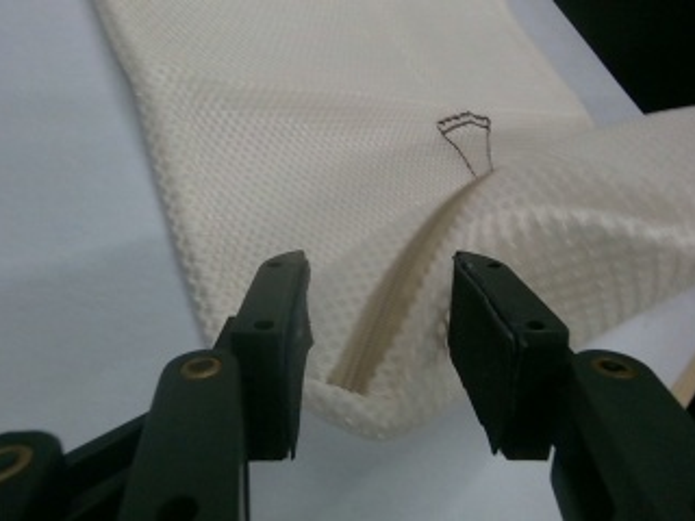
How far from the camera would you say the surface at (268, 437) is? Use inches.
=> Approx. 2.9 in
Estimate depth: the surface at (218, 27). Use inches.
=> Approx. 8.5 in
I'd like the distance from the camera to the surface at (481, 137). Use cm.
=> Approx. 30.4 cm
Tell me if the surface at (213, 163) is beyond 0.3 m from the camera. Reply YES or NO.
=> NO
